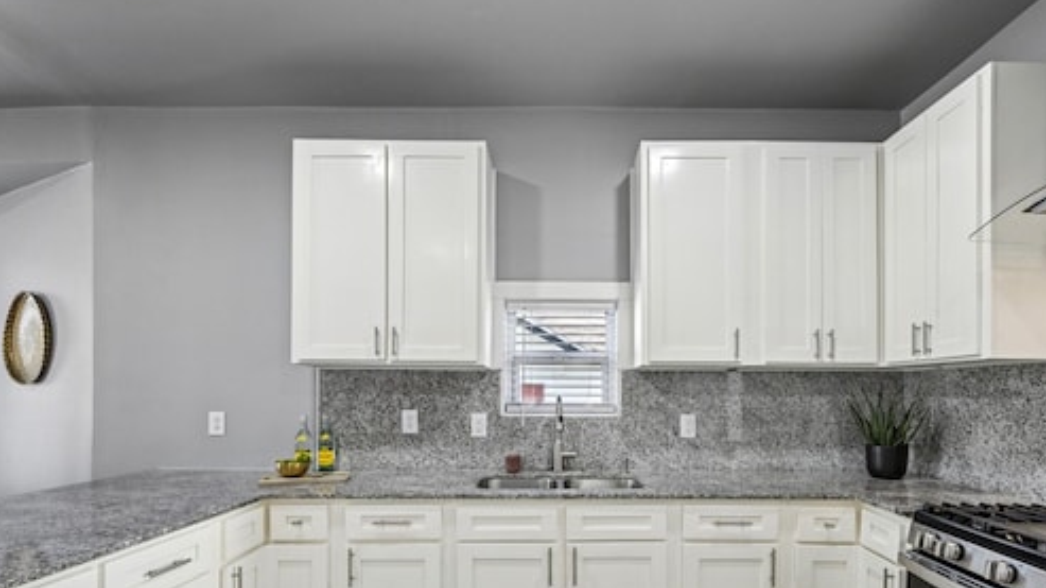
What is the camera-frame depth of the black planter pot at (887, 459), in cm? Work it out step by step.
Edge pixels: (865, 461), (909, 461)
Physical size across the line of sight ≈ 19.2 cm
Apparent size = 909 - 865 = 44 px
Focal length ≈ 750 px
Distance from the camera = focal length · physical size / apparent size = 750 · 19.2 / 44 = 327.3 cm
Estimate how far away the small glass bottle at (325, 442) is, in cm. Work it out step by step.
Edge pixels: (326, 419), (325, 472)
Physical size across the line of sight ≈ 24.2 cm
Apparent size = √((326 - 325)² + (472 - 419)²) = 53 px
Distance from the camera = focal length · physical size / apparent size = 750 · 24.2 / 53 = 342.5 cm
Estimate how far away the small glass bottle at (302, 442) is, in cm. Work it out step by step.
Edge pixels: (304, 415), (302, 462)
Physical size across the line of sight ≈ 21.3 cm
Apparent size = √((304 - 302)² + (462 - 415)²) = 47 px
Distance from the camera = focal length · physical size / apparent size = 750 · 21.3 / 47 = 339.9 cm
